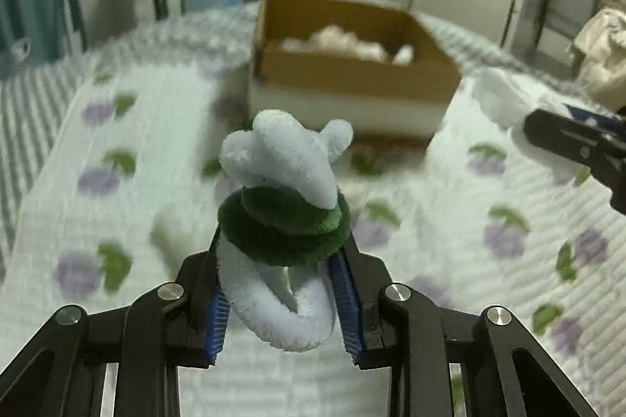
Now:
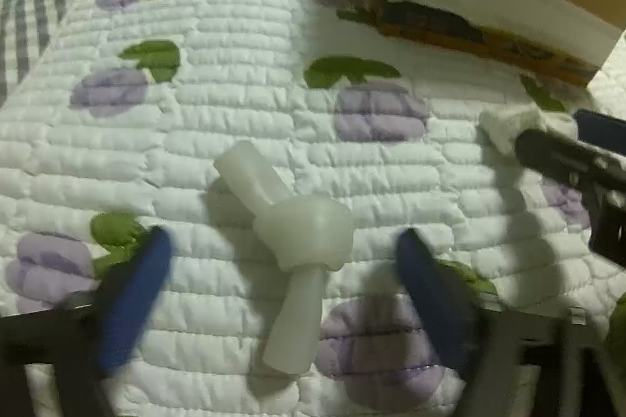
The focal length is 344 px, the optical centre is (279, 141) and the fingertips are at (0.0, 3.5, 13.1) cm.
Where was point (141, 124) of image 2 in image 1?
[119, 199]
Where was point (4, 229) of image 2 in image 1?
[48, 254]
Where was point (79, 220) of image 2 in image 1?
[91, 249]
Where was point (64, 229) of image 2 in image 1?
[83, 253]
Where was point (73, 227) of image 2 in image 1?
[88, 252]
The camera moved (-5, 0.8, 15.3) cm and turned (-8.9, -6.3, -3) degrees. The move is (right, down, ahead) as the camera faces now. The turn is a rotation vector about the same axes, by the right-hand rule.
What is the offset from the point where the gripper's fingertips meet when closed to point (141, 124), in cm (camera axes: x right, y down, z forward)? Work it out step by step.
Same point in image 1: (119, 199)
Lens distortion: too large to triangulate
Depth by eye ≈ 15.1 cm
Right of the camera ≈ -6.4 cm
Down from the camera ≈ -0.8 cm
Offset = (right, down, depth) - fingertips = (-6.4, -0.8, 15.1) - (0.0, 3.5, 13.1) = (-6.4, -4.3, 2.0) cm
If I closed now, would that point be between the fingertips? no
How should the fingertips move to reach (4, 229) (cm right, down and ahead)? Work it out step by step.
Same point in image 1: (48, 254)
Lens distortion: too large to triangulate
Depth by eye ≈ 11.5 cm
Right of the camera ≈ -12.5 cm
Down from the camera ≈ 4.0 cm
Offset = (right, down, depth) - fingertips = (-12.5, 4.0, 11.5) - (0.0, 3.5, 13.1) = (-12.5, 0.5, -1.6) cm
If I closed now, would that point be between the fingertips? no
